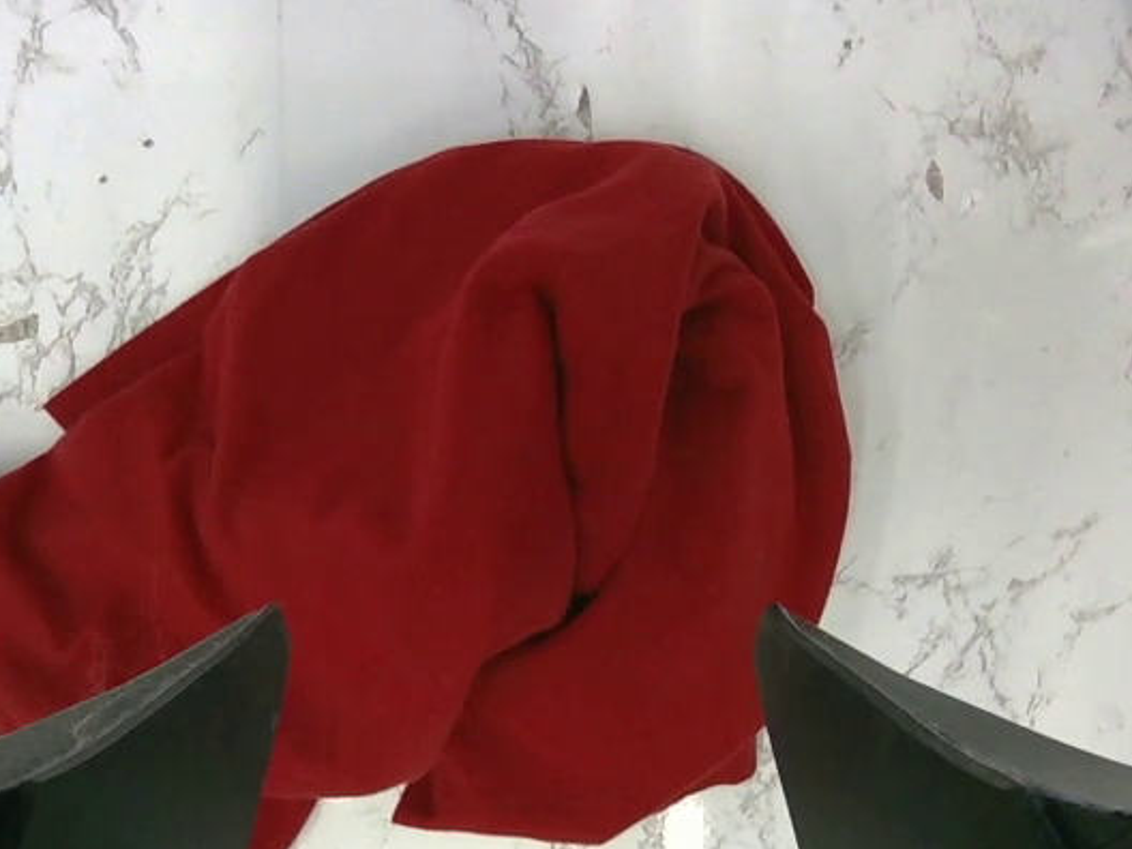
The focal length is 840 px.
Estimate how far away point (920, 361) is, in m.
0.30
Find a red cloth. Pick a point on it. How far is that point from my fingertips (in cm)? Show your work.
Where the fingertips would meet: at (516, 631), depth ≈ 14.9 cm
Red cloth: at (504, 421), depth ≈ 22.7 cm
Ahead = object depth - fingertip depth = 22.7 - 14.9 = 7.8 cm
Right of the fingertips ≈ -0.4 cm
Down from the fingertips ≈ -4.6 cm
Straight-line distance = √(ahead² + right² + down²) = √(7.8² + (-0.4)² + (-4.6)²) = 9.1 cm
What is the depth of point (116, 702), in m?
0.10
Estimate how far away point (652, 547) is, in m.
0.25
